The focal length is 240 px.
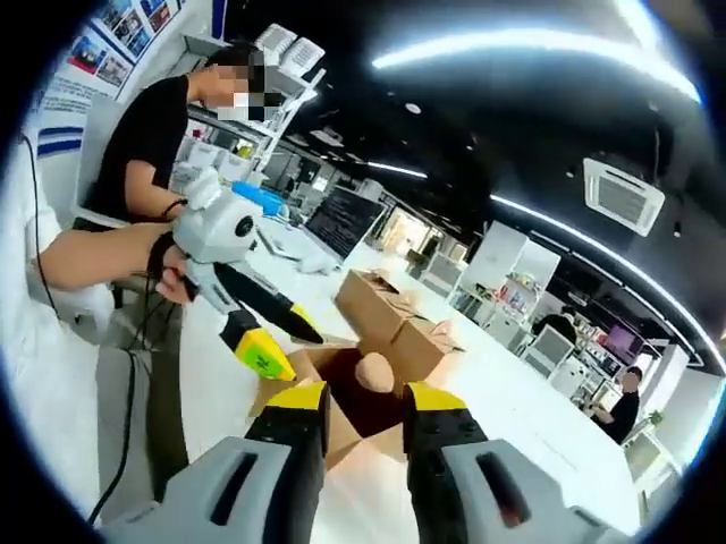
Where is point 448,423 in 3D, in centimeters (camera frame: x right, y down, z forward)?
(2.8, 5.2, 6.7)

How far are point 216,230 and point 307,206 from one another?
237.89 inches

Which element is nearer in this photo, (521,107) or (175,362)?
(175,362)

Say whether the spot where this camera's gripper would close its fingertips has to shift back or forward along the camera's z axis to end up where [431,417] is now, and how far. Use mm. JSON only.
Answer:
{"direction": "back", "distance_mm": 54}

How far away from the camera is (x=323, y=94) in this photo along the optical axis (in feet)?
10.980

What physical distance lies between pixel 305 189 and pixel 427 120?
3.726 meters

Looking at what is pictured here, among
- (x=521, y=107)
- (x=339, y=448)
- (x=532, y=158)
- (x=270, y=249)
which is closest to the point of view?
(x=339, y=448)

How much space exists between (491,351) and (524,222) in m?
4.821

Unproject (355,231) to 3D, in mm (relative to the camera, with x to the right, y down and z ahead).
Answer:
(-37, -140, 800)

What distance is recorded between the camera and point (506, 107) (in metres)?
1.744

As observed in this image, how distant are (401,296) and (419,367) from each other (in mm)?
158

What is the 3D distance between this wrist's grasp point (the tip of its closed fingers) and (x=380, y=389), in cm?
7.2

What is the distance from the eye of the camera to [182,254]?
178mm

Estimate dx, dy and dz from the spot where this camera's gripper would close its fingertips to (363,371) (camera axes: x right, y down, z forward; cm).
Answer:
(-1.4, 3.0, 6.9)

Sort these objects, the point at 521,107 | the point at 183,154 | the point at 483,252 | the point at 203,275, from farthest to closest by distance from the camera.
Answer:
the point at 483,252
the point at 521,107
the point at 183,154
the point at 203,275

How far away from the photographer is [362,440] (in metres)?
0.130

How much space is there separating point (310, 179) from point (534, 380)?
6135 millimetres

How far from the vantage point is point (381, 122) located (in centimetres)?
366.0

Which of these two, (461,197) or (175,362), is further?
(461,197)

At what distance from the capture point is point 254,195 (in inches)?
39.74

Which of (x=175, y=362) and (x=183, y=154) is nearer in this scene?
(x=175, y=362)

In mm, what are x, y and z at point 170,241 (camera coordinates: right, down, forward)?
(-196, -31, 179)

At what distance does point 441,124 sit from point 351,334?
348.1 cm

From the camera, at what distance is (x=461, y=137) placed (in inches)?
114.20

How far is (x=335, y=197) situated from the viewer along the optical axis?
0.952 m

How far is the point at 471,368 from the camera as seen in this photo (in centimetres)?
55.5

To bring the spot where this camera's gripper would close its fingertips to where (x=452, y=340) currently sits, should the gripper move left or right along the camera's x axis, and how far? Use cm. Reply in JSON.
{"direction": "right", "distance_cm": 14.4}
